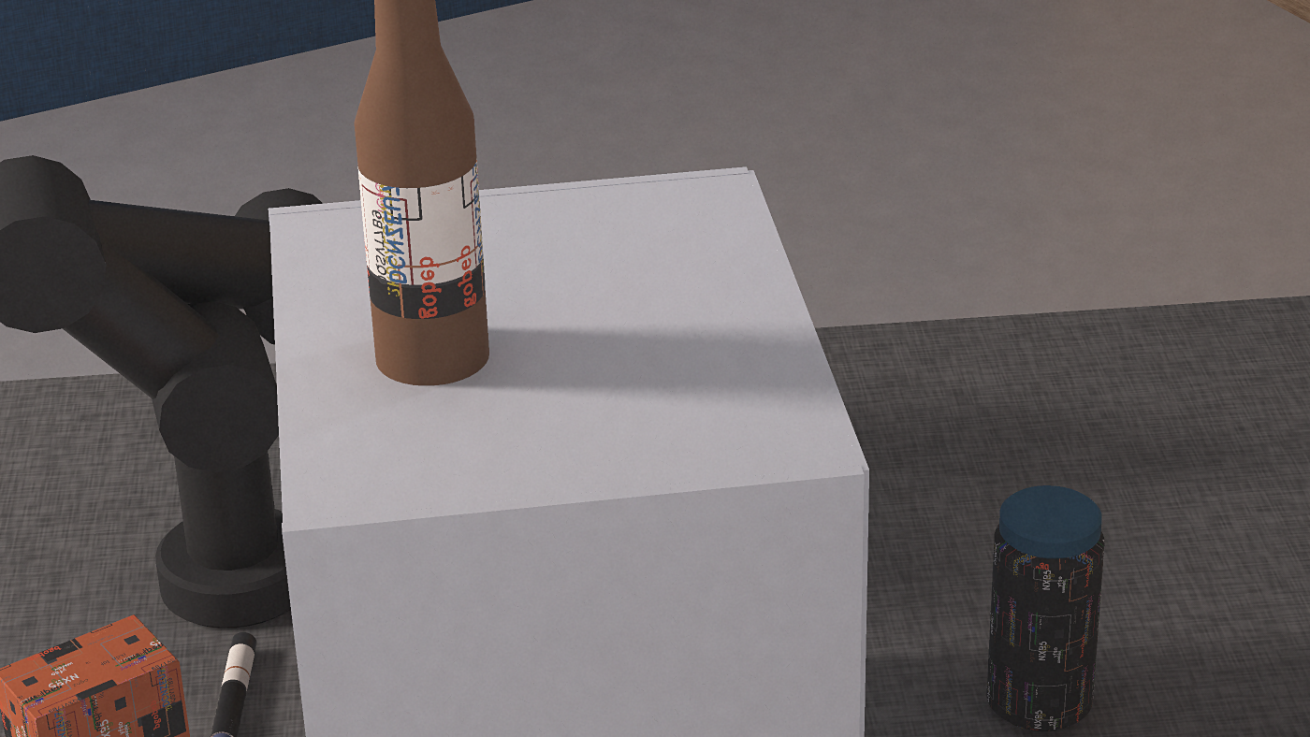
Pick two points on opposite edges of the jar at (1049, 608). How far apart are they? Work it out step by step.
Physical size: about 6.7 cm
Edges: (990, 605), (1099, 611)
Size in pixels = sqrt((1099 - 990)^2 + (611 - 605)^2) = 109 px
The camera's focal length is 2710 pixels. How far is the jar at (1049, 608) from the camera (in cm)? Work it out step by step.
Depth = focal length * physical size / size in pixels = 2710 * 6.7 / 109 = 166.6 cm
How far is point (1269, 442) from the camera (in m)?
2.01
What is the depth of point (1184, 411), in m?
2.05
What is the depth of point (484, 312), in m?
1.41
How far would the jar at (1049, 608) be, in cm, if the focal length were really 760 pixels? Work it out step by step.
Depth = focal length * physical size / size in pixels = 760 * 6.7 / 109 = 46.7 cm
